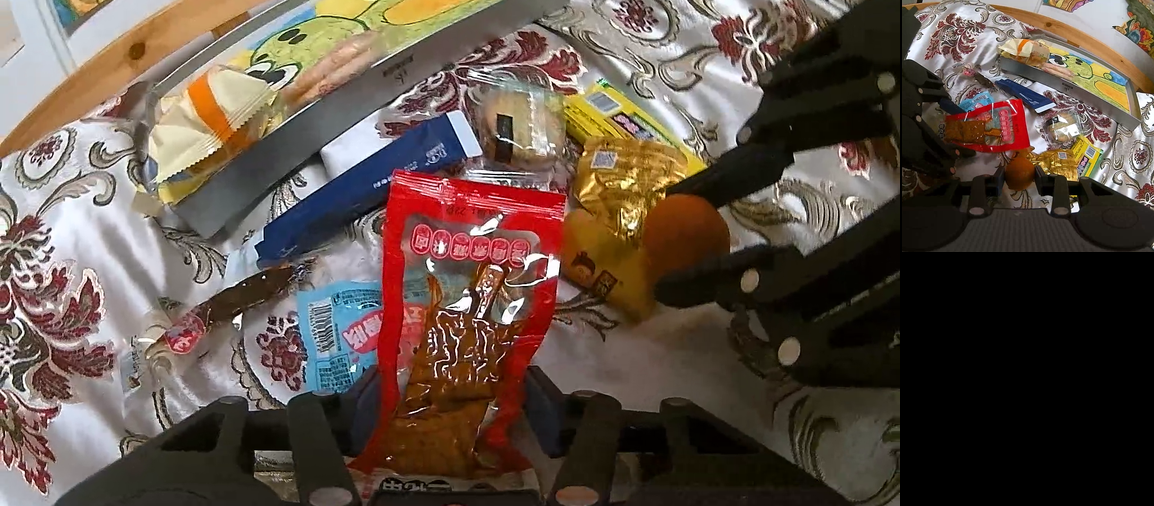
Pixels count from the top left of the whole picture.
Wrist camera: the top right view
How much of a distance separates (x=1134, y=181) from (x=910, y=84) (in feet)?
1.22

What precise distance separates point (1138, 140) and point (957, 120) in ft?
1.21

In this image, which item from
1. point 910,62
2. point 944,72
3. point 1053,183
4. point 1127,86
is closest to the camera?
point 1053,183

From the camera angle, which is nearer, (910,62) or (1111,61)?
(910,62)

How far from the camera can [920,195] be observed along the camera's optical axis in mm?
54

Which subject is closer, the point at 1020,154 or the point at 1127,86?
the point at 1020,154

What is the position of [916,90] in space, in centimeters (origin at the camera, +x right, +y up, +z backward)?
(-12.2, 4.2, -12.0)

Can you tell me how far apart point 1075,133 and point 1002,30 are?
13.72 inches

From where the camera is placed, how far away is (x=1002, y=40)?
338 millimetres

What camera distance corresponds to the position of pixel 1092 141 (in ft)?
0.82

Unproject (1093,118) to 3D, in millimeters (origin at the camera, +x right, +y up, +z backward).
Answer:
(129, 16, -263)

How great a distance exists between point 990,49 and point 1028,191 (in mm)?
322

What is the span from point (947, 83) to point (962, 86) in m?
0.03

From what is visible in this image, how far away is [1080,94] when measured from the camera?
0.903 ft

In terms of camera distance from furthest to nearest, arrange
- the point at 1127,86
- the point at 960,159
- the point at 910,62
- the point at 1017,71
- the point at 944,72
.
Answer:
the point at 1127,86
the point at 1017,71
the point at 944,72
the point at 960,159
the point at 910,62

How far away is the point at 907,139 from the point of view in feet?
0.29

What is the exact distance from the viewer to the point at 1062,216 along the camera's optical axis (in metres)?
0.05

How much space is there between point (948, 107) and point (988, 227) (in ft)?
0.60

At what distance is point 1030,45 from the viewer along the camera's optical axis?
24.9 cm

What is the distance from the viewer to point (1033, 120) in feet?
0.81

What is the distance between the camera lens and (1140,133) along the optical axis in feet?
0.88

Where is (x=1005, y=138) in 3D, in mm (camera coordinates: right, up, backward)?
(-31, -17, -196)

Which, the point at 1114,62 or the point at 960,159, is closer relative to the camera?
the point at 960,159
